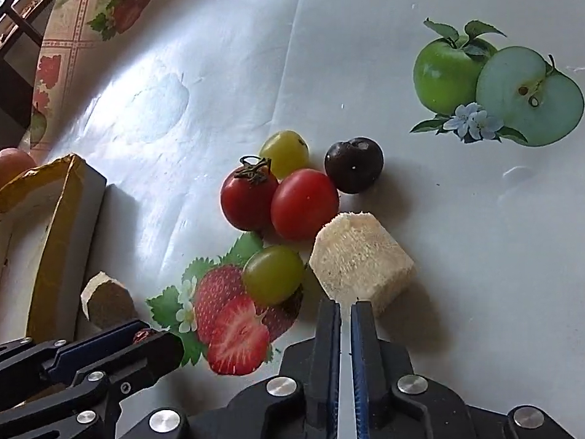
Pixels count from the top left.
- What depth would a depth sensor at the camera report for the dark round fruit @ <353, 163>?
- It's 16.4 cm away.
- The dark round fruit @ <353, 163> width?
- About 2.6 cm, judging by the image.
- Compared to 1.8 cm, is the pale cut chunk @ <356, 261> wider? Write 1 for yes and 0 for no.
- 1
